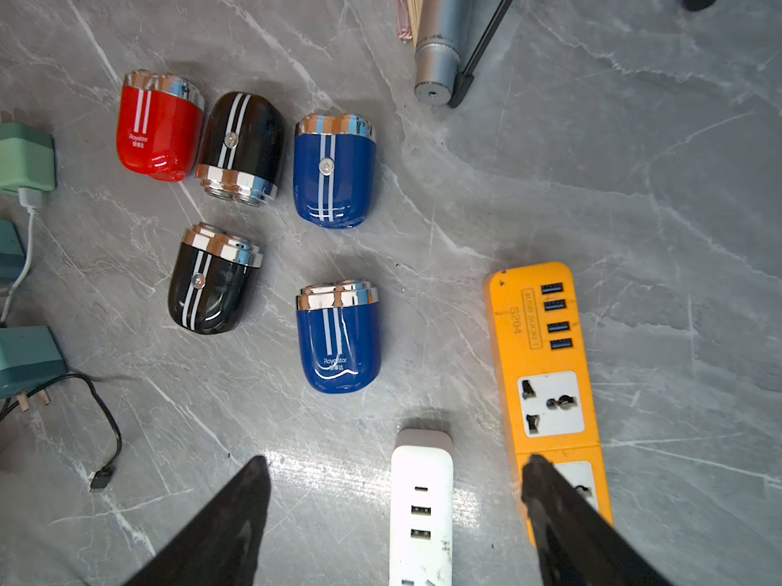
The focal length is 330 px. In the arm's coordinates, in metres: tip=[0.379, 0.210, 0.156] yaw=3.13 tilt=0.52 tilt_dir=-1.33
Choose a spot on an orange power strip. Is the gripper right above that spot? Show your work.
Orange power strip: pixel (546, 366)
Spot straight below the gripper: (427, 370)
Error right in the image ≈ 0.073 m
Error up in the image ≈ 0.011 m
Image right, in the arm's axes = (cos(yaw), sin(yaw)) = (cos(3.13), sin(3.13)) = (-1.000, 0.012)
Image up, in the arm's axes = (-sin(yaw), cos(yaw)) = (-0.012, -1.000)
Move = error right × image right + error up × image up = 0.073 × (-1.000, 0.012) + 0.011 × (-0.012, -1.000) = (-0.073, -0.010) m
New position = tip + move = (0.379, 0.210) + (-0.073, -0.010) = (0.306, 0.200) m
Distance to move = √((-0.073)² + (-0.010)²) = 0.074 m
Lined up (within 0.02 m)? 0.074 ≥ 0.02, so no
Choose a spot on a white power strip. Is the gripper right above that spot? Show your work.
White power strip: pixel (421, 508)
Spot straight below the gripper: (427, 370)
Error right in the image ≈ -0.002 m
Error up in the image ≈ -0.079 m
Image right, in the arm's axes = (cos(yaw), sin(yaw)) = (cos(3.13), sin(3.13)) = (-1.000, 0.012)
Image up, in the arm's axes = (-sin(yaw), cos(yaw)) = (-0.012, -1.000)
Move = error right × image right + error up × image up = -0.002 × (-1.000, 0.012) + (-0.079) × (-0.012, -1.000) = (0.003, 0.079) m
New position = tip + move = (0.379, 0.210) + (0.003, 0.079) = (0.382, 0.289) m
Distance to move = √(0.003² + 0.079²) = 0.079 m
Lined up (within 0.02 m)? 0.079 ≥ 0.02, so no
